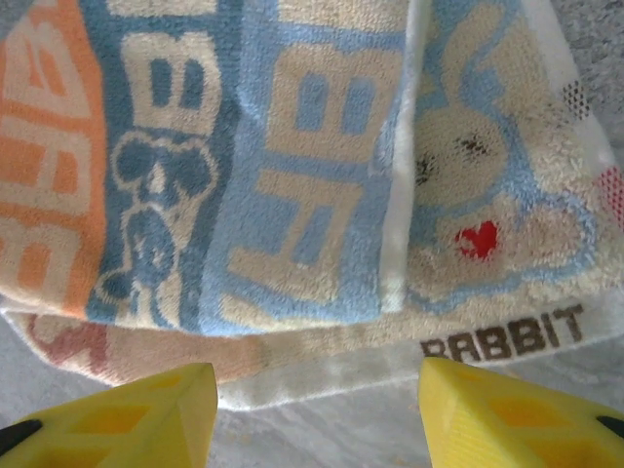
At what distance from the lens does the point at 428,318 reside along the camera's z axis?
12.2 cm

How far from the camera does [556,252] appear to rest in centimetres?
10.4

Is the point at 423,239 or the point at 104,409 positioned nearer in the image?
the point at 104,409

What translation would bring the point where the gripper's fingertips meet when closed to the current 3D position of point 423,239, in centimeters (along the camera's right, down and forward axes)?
(3.4, -3.4, 2.7)

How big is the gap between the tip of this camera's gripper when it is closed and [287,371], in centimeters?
5.5

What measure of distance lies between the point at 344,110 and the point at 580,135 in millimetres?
66

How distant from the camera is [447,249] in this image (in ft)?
0.385

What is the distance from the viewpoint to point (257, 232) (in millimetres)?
125

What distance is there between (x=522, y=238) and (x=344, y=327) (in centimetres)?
6.4

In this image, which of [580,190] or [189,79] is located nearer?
[580,190]

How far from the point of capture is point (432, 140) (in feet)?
0.380

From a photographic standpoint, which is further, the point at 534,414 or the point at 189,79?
the point at 189,79

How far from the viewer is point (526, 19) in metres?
0.102

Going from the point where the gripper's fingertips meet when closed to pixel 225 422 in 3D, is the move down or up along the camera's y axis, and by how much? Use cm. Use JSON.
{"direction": "down", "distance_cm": 4.8}

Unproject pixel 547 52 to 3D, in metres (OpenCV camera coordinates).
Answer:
(0.062, -0.049, 0.100)

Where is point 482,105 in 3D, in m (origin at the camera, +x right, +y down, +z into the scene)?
(0.048, -0.037, 0.109)

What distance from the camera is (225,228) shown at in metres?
0.127

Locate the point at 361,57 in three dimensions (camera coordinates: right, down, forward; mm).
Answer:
(15, -55, 118)

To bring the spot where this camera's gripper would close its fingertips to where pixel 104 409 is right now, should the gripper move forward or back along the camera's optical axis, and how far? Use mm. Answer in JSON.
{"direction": "back", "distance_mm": 23}

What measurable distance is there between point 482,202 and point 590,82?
0.040 m

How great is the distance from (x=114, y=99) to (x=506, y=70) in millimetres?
135

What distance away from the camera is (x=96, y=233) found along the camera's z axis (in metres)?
0.157

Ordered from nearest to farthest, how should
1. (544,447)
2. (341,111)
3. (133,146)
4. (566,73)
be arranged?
(544,447) → (566,73) → (341,111) → (133,146)

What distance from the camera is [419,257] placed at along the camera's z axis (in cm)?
12.1

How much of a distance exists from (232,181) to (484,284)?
87 mm

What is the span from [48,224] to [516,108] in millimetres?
175

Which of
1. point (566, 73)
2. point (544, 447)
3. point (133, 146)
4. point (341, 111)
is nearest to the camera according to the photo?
point (544, 447)
